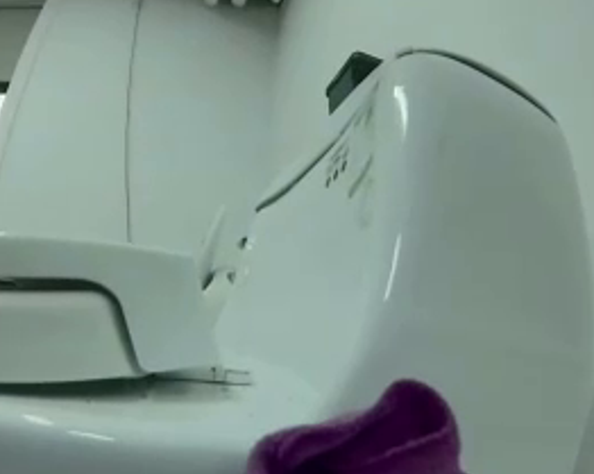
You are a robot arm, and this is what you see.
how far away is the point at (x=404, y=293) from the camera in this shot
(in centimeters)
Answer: 14.0cm
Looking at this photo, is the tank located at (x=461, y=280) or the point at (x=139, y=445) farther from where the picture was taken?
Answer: The tank located at (x=461, y=280)
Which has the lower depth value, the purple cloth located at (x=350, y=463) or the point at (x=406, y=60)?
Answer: The purple cloth located at (x=350, y=463)
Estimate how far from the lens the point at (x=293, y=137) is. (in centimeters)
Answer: 157.2cm
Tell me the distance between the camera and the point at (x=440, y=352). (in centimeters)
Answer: 13.7cm
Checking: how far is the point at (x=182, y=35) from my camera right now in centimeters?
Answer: 204.2cm
